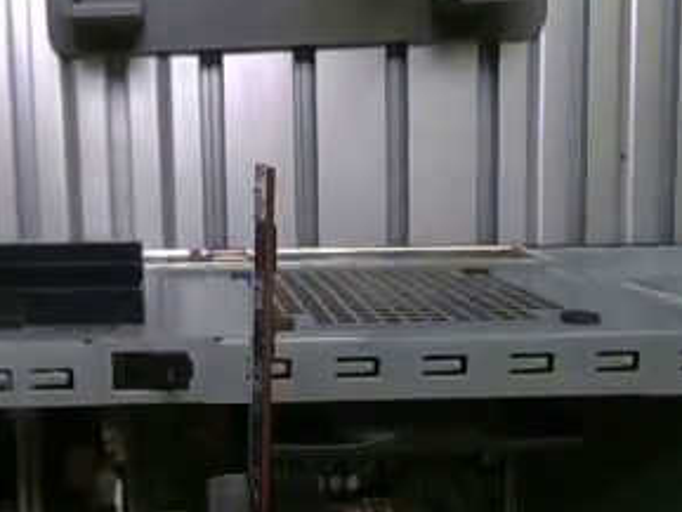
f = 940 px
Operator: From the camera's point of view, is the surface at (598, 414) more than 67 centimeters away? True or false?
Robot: False
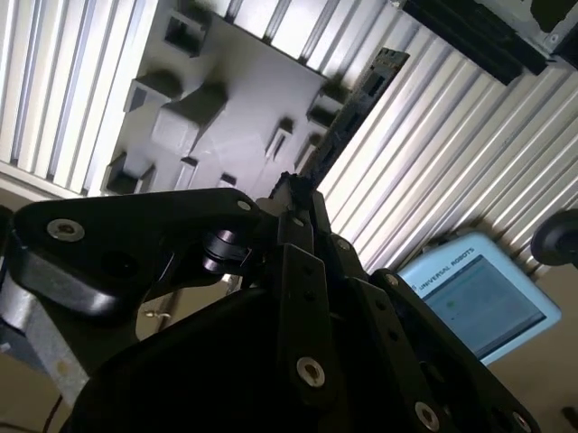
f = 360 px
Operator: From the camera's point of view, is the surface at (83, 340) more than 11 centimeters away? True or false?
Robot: False
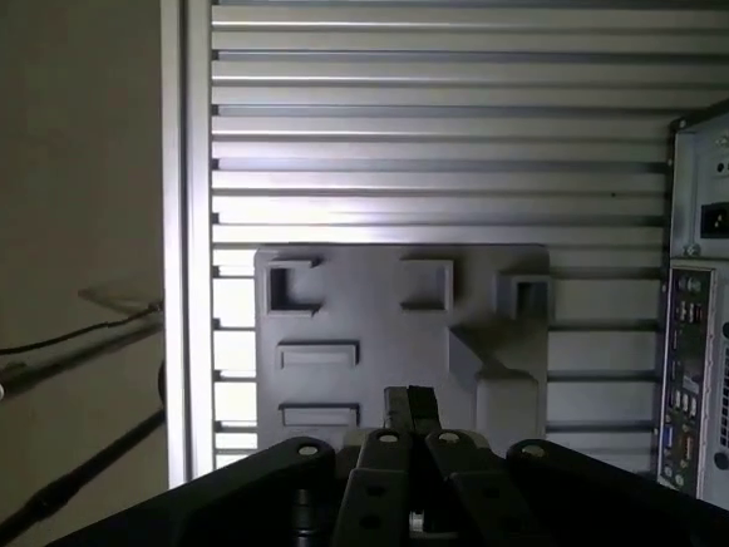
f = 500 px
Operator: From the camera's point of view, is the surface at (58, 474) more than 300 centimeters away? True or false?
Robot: False
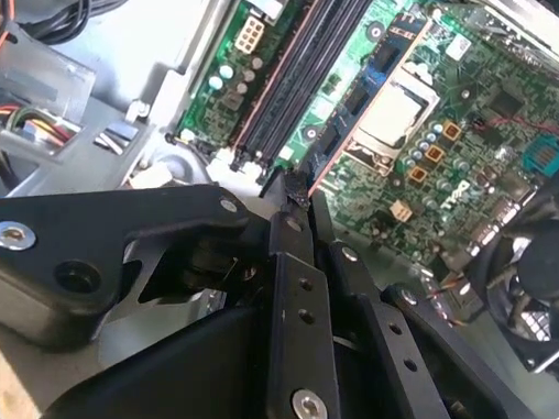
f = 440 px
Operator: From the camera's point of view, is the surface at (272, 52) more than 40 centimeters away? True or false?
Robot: False
